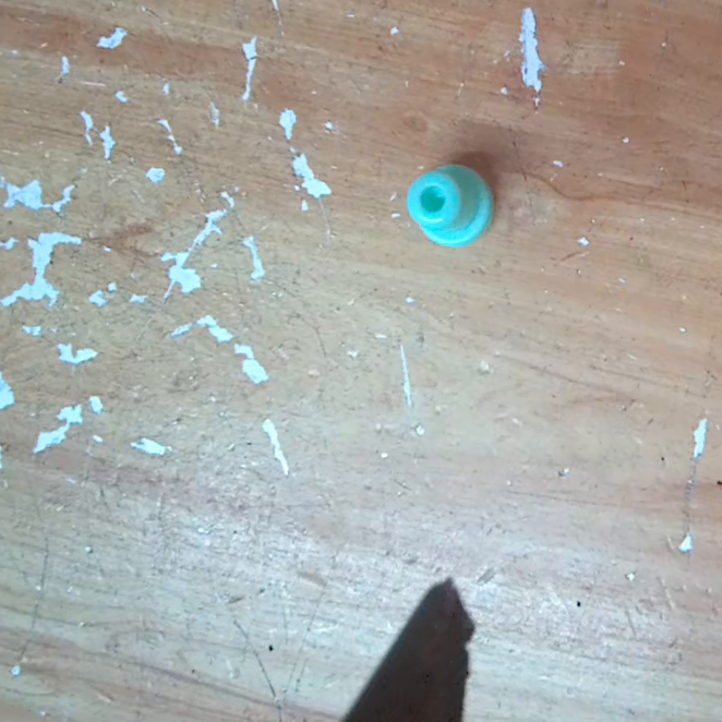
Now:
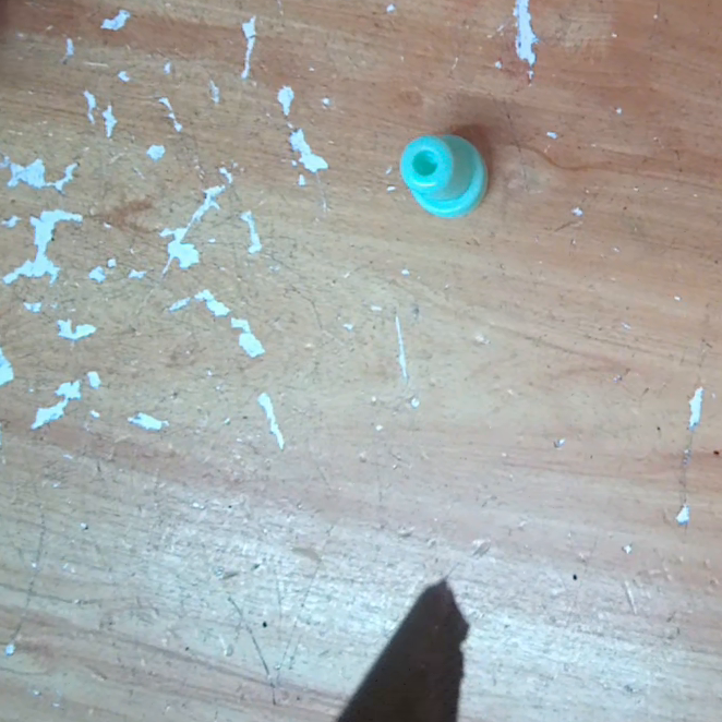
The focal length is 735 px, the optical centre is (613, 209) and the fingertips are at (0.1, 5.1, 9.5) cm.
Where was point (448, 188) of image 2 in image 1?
[454, 221]
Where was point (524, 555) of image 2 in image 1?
[528, 582]
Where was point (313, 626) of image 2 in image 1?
[319, 650]
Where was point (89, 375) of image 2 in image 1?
[91, 400]
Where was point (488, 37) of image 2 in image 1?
[493, 63]
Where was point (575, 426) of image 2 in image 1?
[579, 456]
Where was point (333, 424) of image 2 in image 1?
[337, 451]
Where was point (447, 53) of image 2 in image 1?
[452, 79]
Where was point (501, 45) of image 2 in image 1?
[507, 71]
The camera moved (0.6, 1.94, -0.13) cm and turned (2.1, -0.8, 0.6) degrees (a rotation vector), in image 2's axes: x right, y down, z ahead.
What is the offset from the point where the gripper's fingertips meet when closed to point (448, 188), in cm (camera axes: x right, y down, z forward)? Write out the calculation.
Match in image 1: (454, 221)
Lens distortion: small
With the camera's turn undone = (454, 221) rotated by (-2.1, 0.8, -0.6) degrees = (465, 250)
Parallax in y = 250 − 188 = 62 px
Pixels from centre = 250 − 209 = 41 px
Depth = (focal length × move down − pixels from centre × move ahead) / parallax = (735 × 1.94 − 41 × (-0.13)) / 62 = (1425.9 − (-5.33)) / 62 = 1431.23 / 62 = 23.1 cm
Right of the camera = (x − centre x) × depth / focal length = (448 − 613) × 23.1 / 735 = -5.2 cm
Down from the camera = (y − centre y) × depth / focal length = (188 − 209) × 23.1 / 735 = -0.7 cm
From the fingertips = (right, down, depth) − fingertips = (-5.2, -0.7, 23.1) − (0.1, 5.1, 9.5) = (-5.3, -5.8, 13.6) cm
If I closed now, would that point be between the fingertips? no
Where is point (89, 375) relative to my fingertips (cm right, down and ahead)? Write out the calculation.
Match in image 1: (91, 400)
Lens distortion: small
With the camera's turn undone = (91, 400) rotated by (-2.1, 0.8, -0.6) degrees = (103, 432)
Parallax in y = 432 − 375 = 57 px
Pixels from centre = 432 − 209 = 223 px
Depth = (focal length × move down − pixels from centre × move ahead) / parallax = (735 × 1.94 − 223 × (-0.13)) / 57 = (1425.9 − (-28.99)) / 57 = 1454.89 / 57 = 25.5 cm
Right of the camera ≈ -18.2 cm
Down from the camera ≈ 5.4 cm
From the fingertips = (right, down, depth) − fingertips = (-18.2, 5.4, 25.5) − (0.1, 5.1, 9.5) = (-18.3, 0.3, 16.0) cm
If I closed now, would that point be between the fingertips? no
